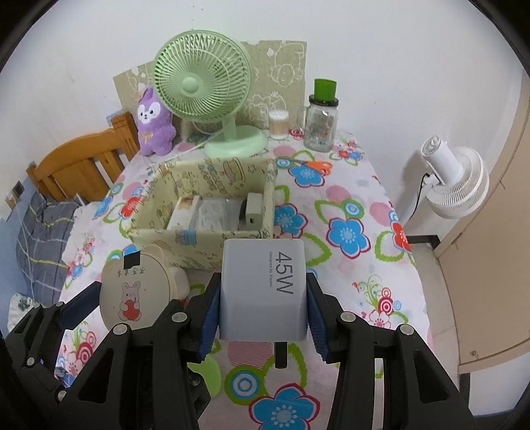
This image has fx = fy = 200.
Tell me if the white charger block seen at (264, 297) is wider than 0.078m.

No.

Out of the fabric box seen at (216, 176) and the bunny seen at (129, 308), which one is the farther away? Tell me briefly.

the fabric box

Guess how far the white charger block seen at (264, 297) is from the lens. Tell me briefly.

0.098m.

